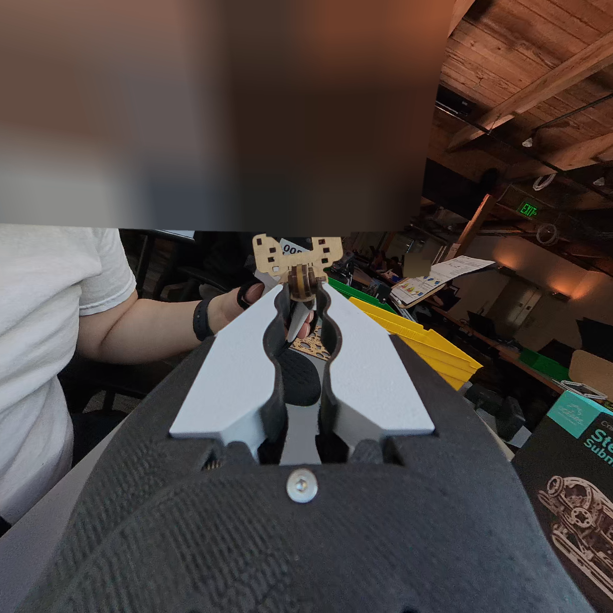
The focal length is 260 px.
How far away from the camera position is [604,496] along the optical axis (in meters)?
0.25

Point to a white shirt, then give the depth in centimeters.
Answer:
[40, 331], 22.9 centimeters

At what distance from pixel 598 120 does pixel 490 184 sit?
157.5 centimetres

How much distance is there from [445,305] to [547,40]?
314.8 cm

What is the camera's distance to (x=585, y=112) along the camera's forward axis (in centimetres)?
303.5

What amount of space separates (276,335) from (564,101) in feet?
15.92

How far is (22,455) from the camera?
0.21 meters

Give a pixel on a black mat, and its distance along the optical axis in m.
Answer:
(298, 381), 0.380 m

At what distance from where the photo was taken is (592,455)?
271 millimetres

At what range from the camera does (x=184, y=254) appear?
3.794 ft

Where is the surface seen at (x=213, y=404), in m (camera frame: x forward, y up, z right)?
(0.070, -0.027, -0.025)

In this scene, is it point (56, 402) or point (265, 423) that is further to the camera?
point (56, 402)

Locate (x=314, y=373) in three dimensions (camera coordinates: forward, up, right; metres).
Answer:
(0.421, -0.110, 0.013)

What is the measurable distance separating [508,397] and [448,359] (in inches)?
7.39

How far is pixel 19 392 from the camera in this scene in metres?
0.21

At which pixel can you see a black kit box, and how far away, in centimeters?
(563, 497), 28.0 centimeters

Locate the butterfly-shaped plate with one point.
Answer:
(308, 262)

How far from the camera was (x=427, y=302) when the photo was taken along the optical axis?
4.24m

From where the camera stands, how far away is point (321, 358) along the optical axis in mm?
519

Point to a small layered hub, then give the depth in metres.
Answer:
[301,287], 0.145 metres

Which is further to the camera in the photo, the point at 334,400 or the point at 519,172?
the point at 519,172

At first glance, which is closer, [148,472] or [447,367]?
[148,472]
